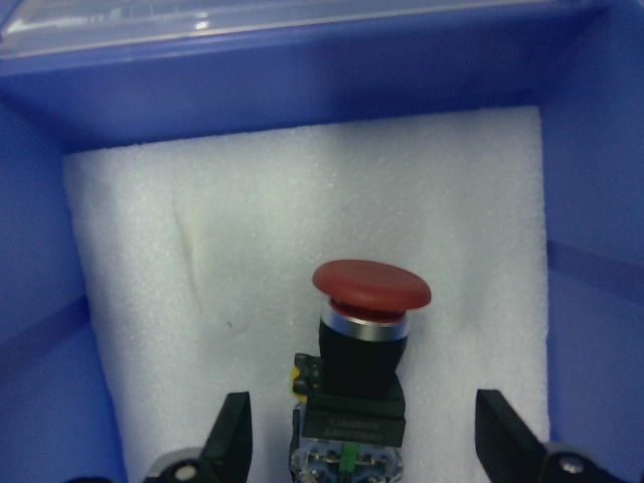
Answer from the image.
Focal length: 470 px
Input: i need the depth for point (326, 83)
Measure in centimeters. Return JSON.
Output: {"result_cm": 14.5}
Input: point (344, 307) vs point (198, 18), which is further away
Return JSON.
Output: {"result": "point (344, 307)"}
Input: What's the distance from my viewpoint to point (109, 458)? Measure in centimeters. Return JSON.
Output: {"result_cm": 17.1}
